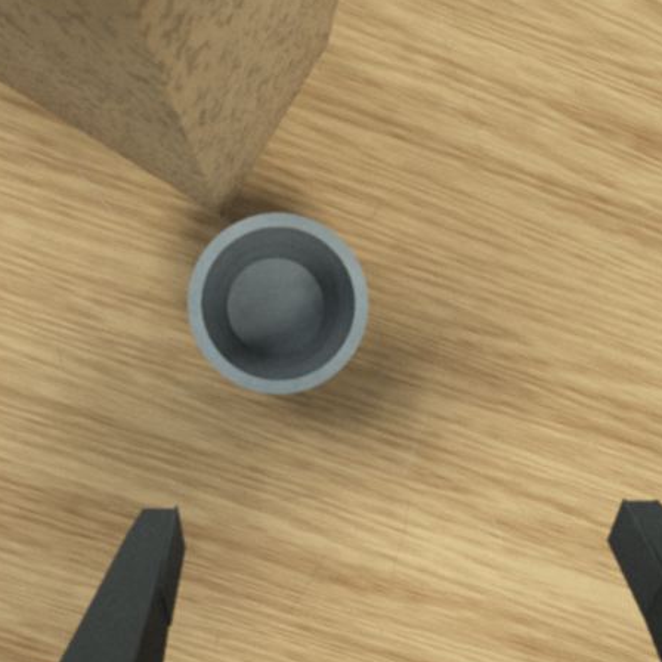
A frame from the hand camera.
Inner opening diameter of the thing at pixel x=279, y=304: 0.05 meters
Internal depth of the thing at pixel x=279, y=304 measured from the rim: 0.06 meters
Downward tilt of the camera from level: 84°
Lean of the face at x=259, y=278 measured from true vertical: 90°
